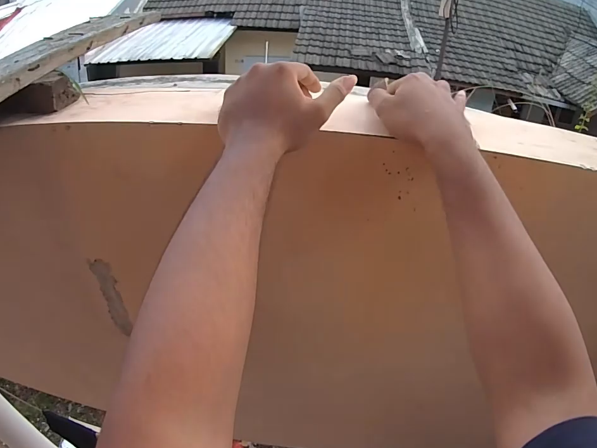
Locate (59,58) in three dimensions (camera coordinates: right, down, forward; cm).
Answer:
(-39.0, -25.3, 49.0)

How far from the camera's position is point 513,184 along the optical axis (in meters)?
0.407

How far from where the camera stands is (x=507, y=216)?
0.290 meters

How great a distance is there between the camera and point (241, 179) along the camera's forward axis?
1.012 feet

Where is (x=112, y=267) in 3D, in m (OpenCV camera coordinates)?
(-0.296, 0.068, 0.561)

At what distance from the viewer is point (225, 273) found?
25.2 cm

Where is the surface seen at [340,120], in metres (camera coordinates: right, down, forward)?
(0.043, -0.109, 0.399)

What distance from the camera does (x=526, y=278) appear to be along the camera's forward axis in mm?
258

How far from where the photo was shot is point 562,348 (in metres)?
0.223

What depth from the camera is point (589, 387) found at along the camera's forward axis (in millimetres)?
210

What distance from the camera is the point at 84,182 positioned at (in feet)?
1.547

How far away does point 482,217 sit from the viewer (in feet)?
0.960
